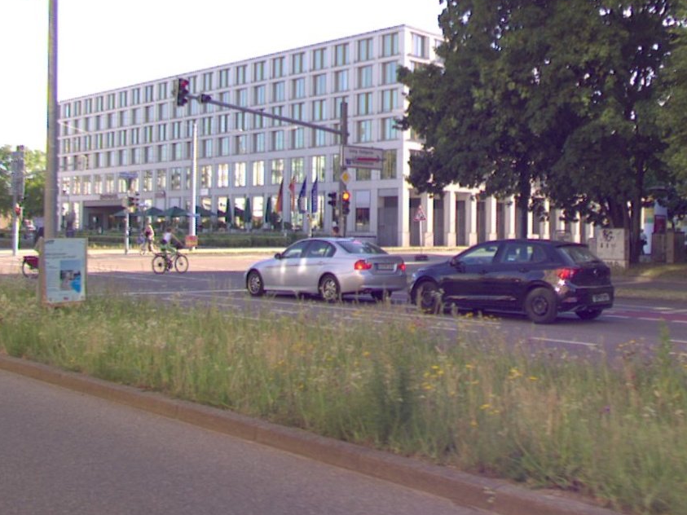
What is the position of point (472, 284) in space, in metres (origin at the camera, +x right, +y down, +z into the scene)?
(2.35, 0.48, 14.49)

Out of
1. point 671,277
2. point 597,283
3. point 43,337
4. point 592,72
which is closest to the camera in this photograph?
point 43,337

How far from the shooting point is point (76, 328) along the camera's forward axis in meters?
9.92

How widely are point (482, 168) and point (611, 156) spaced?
4445mm

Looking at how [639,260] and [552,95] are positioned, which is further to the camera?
[639,260]

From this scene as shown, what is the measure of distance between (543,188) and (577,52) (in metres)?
8.79

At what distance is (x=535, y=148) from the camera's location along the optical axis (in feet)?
112

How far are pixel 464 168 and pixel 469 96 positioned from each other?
2.44 metres

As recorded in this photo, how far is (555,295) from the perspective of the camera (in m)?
13.3

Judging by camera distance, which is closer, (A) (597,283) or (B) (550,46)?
(A) (597,283)

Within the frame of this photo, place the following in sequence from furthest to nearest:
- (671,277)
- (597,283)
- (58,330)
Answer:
(671,277) → (597,283) → (58,330)

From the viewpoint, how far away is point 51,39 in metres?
11.5

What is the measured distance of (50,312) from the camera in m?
11.0

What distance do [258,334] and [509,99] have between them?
19072 millimetres

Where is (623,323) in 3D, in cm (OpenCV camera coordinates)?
(473, 108, 1336)

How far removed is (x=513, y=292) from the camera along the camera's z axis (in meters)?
13.9

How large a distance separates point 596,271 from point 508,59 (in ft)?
43.0

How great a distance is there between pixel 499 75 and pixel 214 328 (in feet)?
60.6

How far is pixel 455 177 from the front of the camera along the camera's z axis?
32.4 metres

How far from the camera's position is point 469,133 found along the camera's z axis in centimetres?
2805

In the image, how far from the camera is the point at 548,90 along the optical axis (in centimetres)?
2503

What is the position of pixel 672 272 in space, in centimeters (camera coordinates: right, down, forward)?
(1108, 51, 2630)
